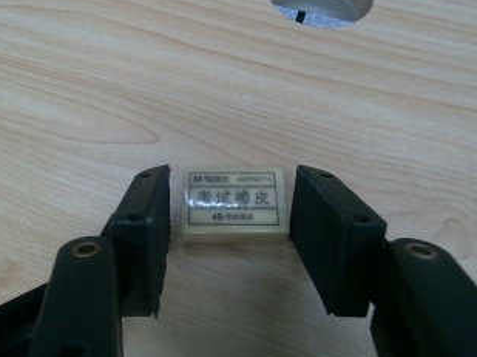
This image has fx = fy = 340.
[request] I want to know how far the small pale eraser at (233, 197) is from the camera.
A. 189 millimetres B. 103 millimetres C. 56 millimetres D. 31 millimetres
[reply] B
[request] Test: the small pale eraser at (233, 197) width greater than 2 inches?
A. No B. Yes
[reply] A
